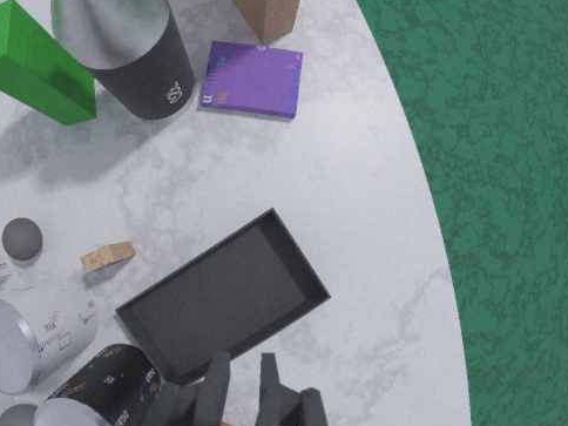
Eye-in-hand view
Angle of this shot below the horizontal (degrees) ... 84°
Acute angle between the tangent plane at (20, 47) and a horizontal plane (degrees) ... 90°
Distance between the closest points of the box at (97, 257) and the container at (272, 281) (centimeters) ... 3.0 cm
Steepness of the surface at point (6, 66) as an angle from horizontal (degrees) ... 90°
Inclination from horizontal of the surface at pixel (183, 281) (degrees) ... 0°
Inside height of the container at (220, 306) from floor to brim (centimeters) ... 2.9 cm
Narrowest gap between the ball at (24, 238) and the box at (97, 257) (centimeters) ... 6.1 cm
